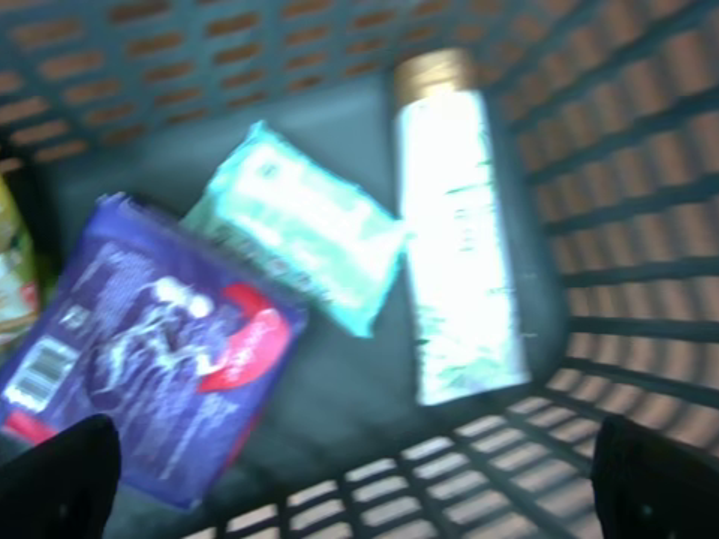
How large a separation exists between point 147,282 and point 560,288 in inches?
9.87

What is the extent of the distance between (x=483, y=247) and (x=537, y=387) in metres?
0.10

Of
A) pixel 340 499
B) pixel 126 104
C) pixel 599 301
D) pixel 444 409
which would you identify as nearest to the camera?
pixel 126 104

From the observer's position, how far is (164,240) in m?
0.24

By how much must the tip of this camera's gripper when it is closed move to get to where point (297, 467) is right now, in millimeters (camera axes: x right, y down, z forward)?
(-35, 89, 206)

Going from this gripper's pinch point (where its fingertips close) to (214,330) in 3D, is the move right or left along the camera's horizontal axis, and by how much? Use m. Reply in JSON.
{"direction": "left", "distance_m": 0.069}

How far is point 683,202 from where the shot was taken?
0.735ft

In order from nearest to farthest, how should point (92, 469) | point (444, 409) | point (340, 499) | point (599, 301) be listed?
point (92, 469) < point (340, 499) < point (599, 301) < point (444, 409)

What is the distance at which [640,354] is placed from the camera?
0.26m

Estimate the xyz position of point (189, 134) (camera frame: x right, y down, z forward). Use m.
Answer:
(-0.104, -0.083, 0.293)

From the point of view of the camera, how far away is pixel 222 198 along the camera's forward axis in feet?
0.94

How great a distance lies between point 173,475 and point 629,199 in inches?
10.59

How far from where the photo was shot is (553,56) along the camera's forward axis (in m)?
0.27

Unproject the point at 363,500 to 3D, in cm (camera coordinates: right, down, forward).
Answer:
(0.2, 12.3, 25.8)

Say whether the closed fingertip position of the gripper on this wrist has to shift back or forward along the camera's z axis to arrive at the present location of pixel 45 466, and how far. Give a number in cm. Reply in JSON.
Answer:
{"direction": "back", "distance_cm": 2.0}

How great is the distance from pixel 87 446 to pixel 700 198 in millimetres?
246

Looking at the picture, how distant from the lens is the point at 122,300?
0.23m

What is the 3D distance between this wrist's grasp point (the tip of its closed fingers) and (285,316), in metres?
0.16

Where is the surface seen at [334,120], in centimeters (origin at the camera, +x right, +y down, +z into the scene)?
(-1.6, -9.7, 31.8)

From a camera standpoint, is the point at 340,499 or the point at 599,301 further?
the point at 599,301

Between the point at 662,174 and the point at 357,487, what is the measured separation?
8.83 inches

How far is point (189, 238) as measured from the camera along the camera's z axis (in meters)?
0.25

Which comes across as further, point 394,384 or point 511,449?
point 394,384

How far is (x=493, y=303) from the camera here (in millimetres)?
296

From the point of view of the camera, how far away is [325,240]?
0.957 ft

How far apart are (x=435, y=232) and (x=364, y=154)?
0.07 meters

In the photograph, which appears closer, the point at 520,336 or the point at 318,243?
the point at 318,243
